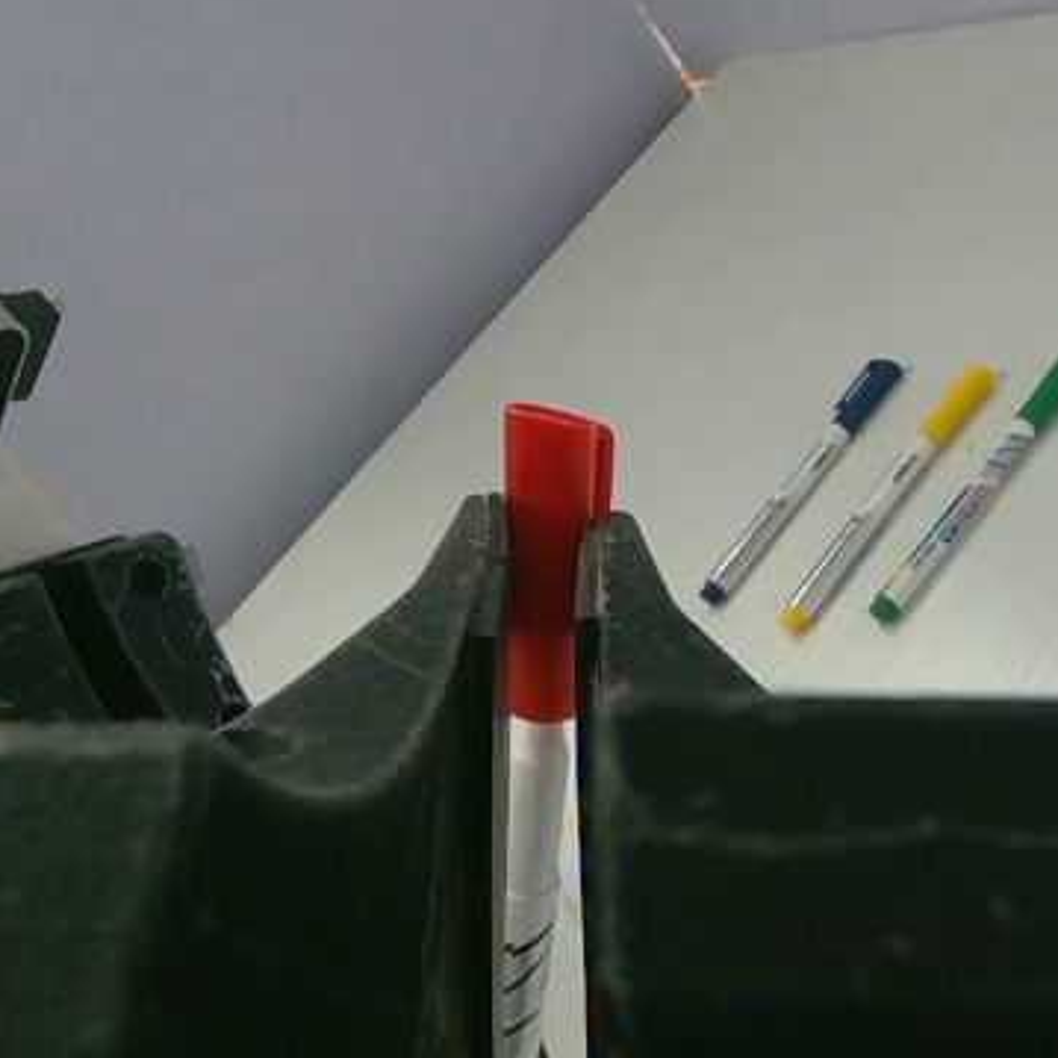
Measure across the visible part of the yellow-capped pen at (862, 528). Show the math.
Actual size ≈ 13.9 cm
Endpoints: (788, 626), (986, 369)
Size in pixels = √((986 - 788)² + (626 - 369)²) = 324 px
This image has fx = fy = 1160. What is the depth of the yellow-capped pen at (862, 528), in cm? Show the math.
Depth = focal length · actual size / size in pixels = 1160 · 13.9 / 324 = 49.8 cm
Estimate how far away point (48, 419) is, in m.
0.729
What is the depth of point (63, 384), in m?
0.731
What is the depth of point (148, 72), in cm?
73.7
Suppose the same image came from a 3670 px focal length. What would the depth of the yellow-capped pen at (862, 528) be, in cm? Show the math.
Depth = focal length · actual size / size in pixels = 3670 · 13.9 / 324 = 157.4 cm
